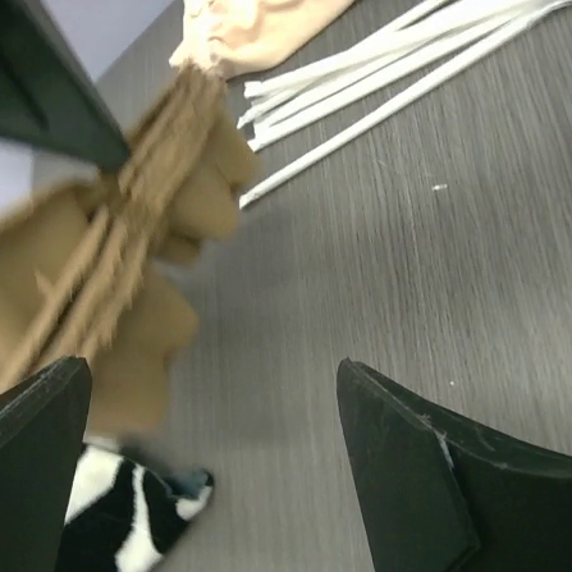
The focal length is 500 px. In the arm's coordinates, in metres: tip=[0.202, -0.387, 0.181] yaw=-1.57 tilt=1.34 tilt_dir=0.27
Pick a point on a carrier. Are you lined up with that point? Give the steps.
Carrier: pixel (71, 282)
Where the gripper would land if lowered vertically: (453, 417)
Gap right in the picture ≈ -0.056 m
Gap up in the picture ≈ 0.040 m
Picture right, in the arm's axes = (cos(yaw), sin(yaw)) = (cos(-1.57), sin(-1.57)) = (0.001, -1.000)
Picture up, in the arm's axes = (-sin(yaw), cos(yaw)) = (1.000, 0.001)
Move = gap right * picture right + gap up * picture up = -0.056 * (0.001, -1.000) + 0.040 * (1.000, 0.001) = (0.040, 0.056) m
Target = tip + move = (0.202, -0.387) + (0.040, 0.056) = (0.242, -0.331) m
Distance to move = sqrt(0.040^2 + 0.056^2) = 0.069 m
Lined up (within 0.02 m)? 0.069 >= 0.02, so no
